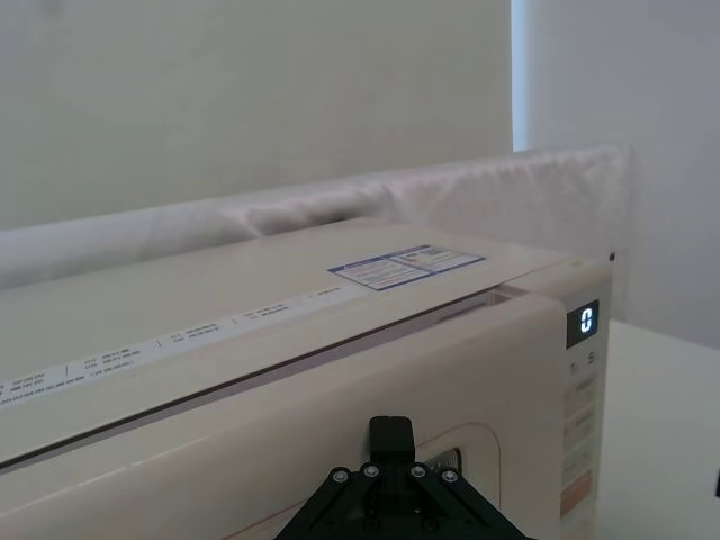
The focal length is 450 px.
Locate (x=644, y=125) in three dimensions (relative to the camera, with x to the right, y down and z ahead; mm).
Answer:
(467, -241, 737)

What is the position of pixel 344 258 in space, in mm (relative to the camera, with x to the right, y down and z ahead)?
(-15, -9, 339)

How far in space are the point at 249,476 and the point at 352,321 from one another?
8.8cm

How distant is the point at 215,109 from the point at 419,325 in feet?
1.414

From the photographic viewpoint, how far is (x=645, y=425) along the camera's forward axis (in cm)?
49.9

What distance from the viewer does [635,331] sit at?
0.716 m

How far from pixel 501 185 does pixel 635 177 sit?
0.303 metres

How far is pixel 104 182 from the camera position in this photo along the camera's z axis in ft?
1.565

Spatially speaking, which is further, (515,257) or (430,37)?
(430,37)

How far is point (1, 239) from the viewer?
1.175 ft

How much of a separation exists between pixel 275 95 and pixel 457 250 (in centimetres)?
36.9

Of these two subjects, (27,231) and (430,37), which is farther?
(430,37)

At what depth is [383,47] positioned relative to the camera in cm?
65.7

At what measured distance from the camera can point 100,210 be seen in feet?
1.574

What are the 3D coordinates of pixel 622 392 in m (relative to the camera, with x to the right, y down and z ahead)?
(0.330, 0.156, 0.565)

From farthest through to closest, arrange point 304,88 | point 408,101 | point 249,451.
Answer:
point 408,101 > point 304,88 > point 249,451

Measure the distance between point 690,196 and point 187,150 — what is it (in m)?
0.757

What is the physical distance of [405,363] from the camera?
178 millimetres

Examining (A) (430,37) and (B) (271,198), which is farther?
(A) (430,37)

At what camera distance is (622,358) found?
0.643 metres

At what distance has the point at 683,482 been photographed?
41.9 centimetres

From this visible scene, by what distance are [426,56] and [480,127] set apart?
177 mm

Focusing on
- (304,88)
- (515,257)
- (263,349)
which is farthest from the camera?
(304,88)
